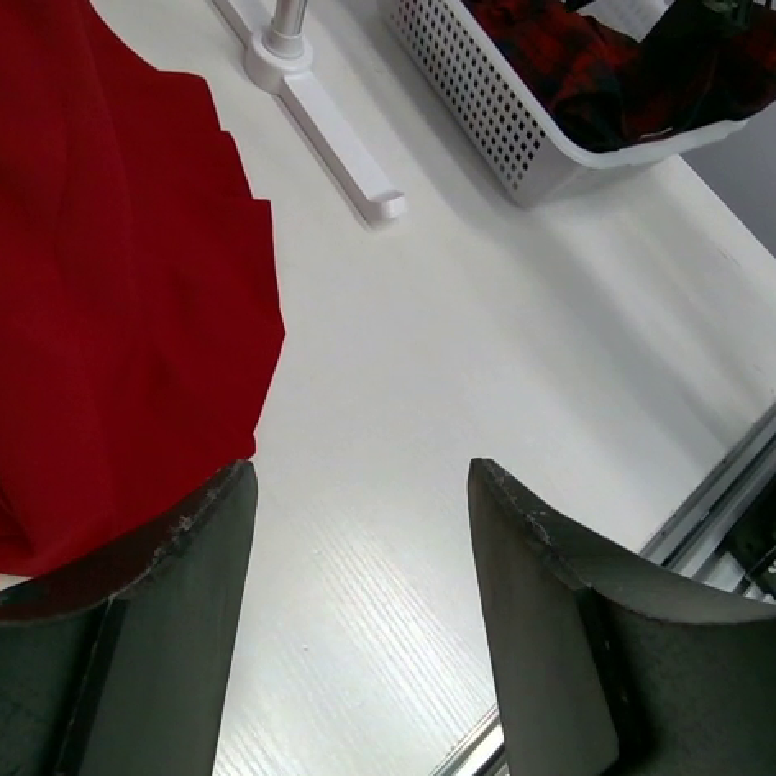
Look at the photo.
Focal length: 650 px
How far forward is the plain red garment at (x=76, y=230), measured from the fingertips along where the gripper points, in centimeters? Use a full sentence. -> Along the tool axis, the plain red garment at (x=76, y=230) sits beyond the tool tip by 14.6 cm.
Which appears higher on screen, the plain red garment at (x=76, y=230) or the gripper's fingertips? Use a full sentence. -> The plain red garment at (x=76, y=230) is higher in the shot.
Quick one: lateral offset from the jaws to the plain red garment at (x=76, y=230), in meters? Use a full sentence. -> The side-to-side move that centers the gripper on the plain red garment at (x=76, y=230) is 0.114 m to the left.
